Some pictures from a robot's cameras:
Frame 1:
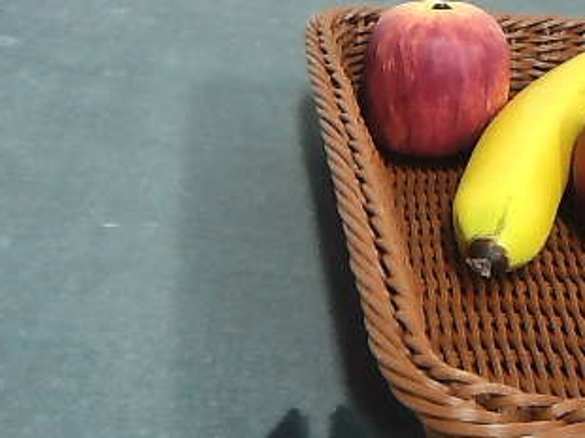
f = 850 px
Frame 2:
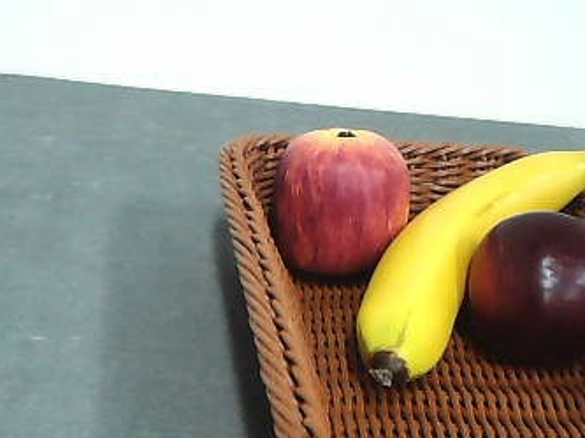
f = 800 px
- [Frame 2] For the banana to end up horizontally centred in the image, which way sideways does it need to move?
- left
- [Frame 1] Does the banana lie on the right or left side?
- right
